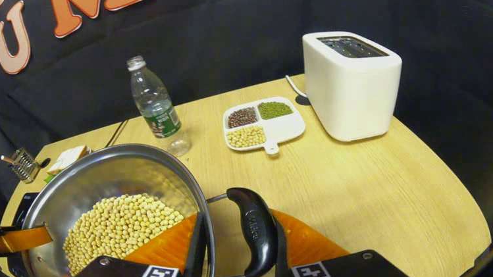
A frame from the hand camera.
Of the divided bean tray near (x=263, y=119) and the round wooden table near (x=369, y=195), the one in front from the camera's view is the round wooden table.
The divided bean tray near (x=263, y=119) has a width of 158 mm.
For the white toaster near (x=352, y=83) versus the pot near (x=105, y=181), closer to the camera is the pot.
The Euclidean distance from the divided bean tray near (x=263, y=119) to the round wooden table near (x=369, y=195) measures 260 mm.
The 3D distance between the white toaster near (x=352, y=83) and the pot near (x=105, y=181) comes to 359 mm.
